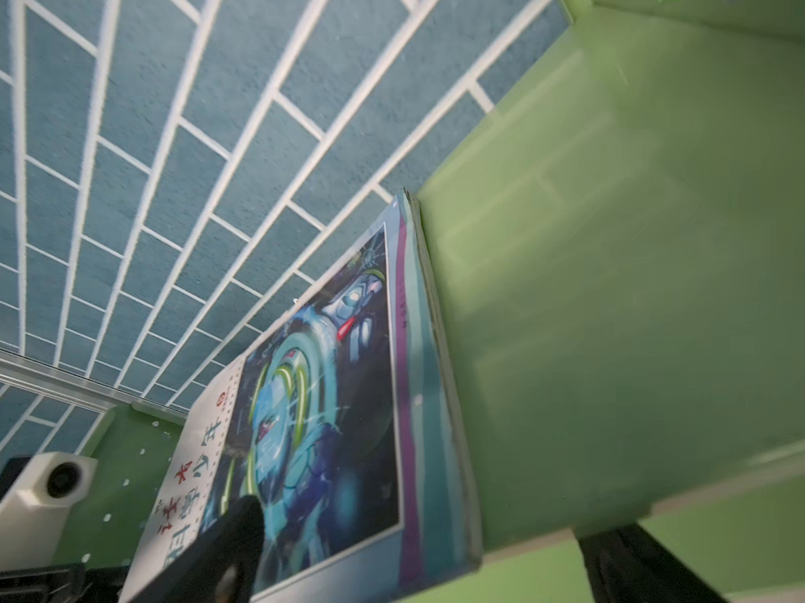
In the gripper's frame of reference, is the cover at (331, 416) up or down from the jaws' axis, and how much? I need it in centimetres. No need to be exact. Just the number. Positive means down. 2
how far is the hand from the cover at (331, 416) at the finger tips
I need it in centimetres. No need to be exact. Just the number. 7
